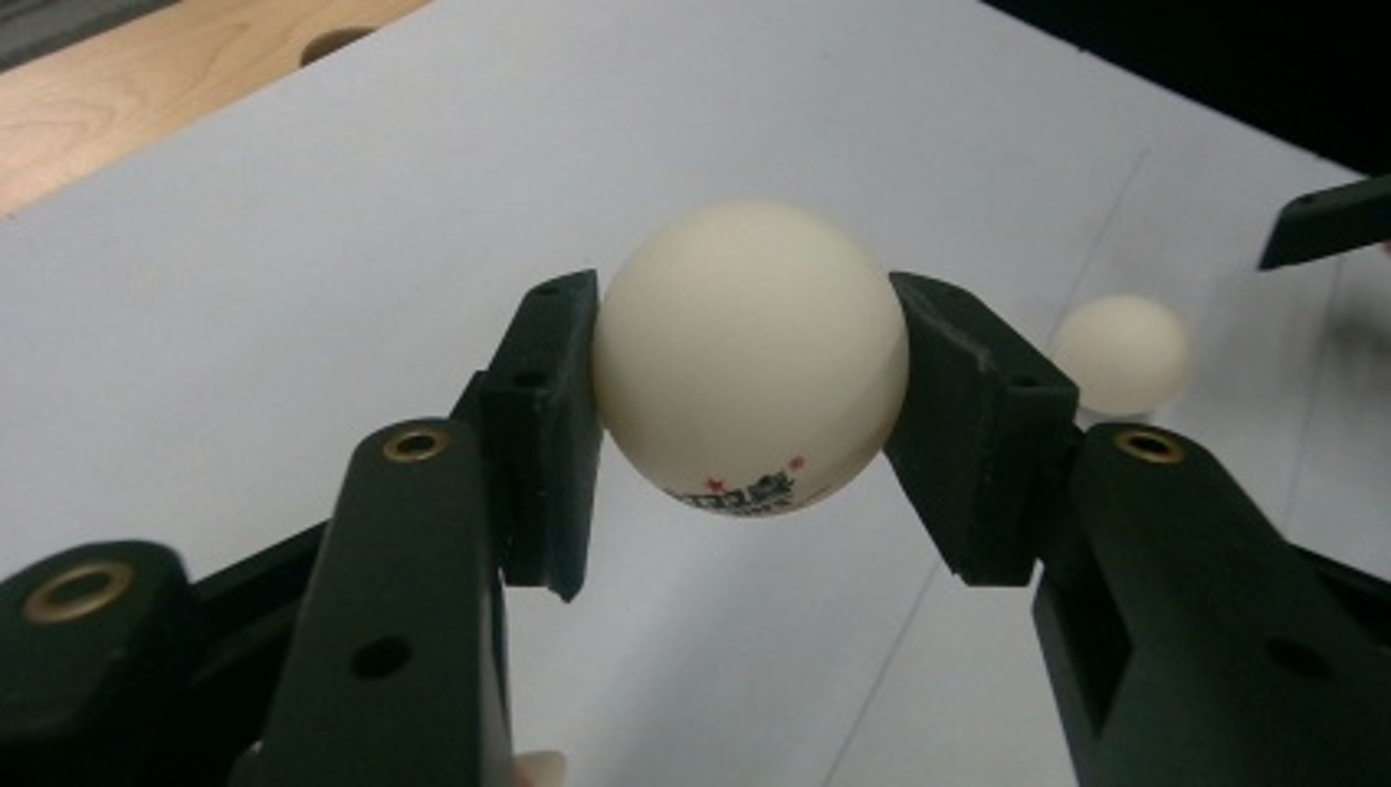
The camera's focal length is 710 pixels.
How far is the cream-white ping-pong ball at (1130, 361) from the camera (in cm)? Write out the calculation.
Actual span ≈ 3.8 cm
Opposite edges: (1093, 302), (1158, 405)
Span in the image = √((1158 - 1093)² + (405 - 302)²) = 122 px
Depth = focal length · actual span / span in the image = 710 · 3.8 / 122 = 22.1 cm
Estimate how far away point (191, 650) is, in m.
0.063
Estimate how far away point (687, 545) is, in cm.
20.0
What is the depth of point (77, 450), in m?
0.187
